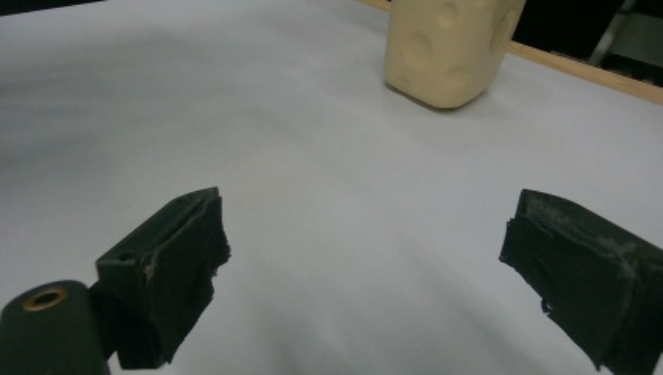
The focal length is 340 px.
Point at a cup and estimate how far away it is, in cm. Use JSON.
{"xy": [446, 47], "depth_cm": 25.2}
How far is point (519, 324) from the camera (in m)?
0.16
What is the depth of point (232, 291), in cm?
17.0
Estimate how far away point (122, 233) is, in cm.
19.2
